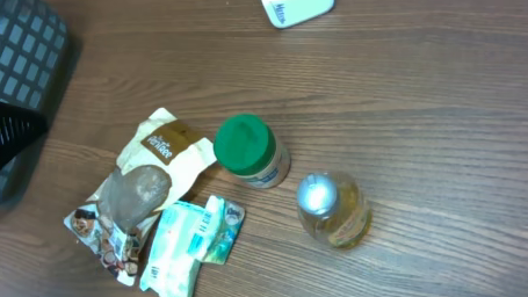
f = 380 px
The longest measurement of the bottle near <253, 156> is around 100 mm.
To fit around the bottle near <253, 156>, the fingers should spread 62 mm.
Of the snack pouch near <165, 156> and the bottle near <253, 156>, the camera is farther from the snack pouch.
